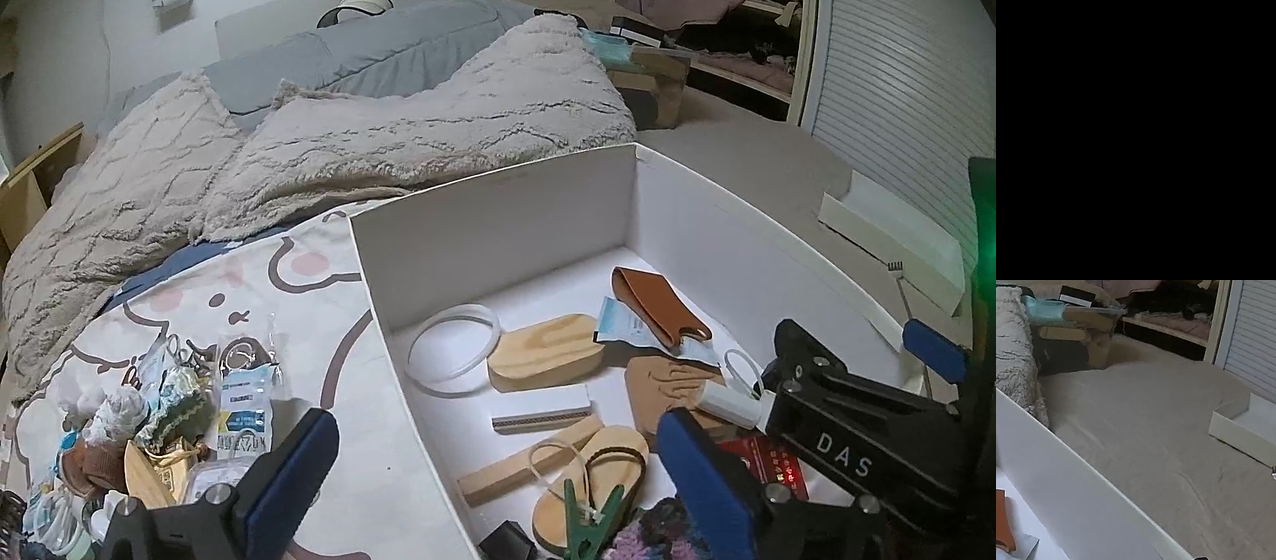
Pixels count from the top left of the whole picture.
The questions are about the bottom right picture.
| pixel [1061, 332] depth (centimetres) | 68 |
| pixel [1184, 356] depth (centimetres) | 109 |
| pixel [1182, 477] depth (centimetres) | 40 |
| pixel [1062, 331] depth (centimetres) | 68 |
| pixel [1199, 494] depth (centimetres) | 37 |
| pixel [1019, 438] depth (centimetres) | 24 |
